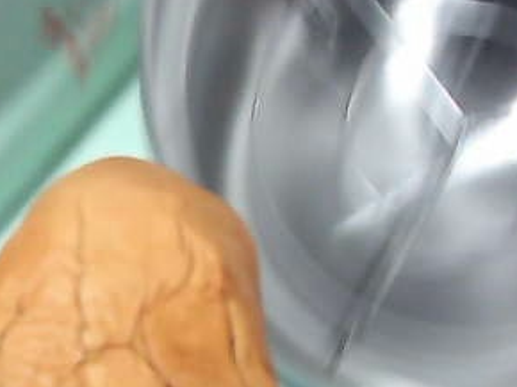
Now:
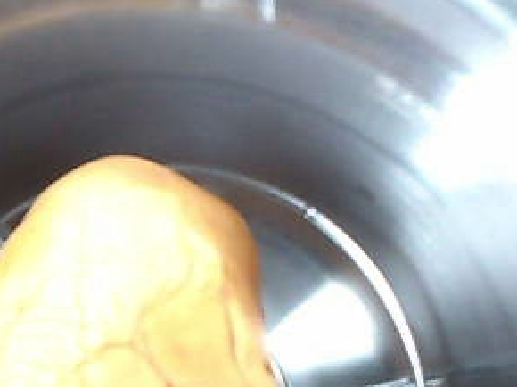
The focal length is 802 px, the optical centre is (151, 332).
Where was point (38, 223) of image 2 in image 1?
moved
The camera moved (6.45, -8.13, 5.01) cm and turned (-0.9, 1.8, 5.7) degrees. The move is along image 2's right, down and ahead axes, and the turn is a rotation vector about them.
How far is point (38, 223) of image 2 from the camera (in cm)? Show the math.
Match in image 1: it moved, so can't triangulate
Estimated depth: about 11.8 cm
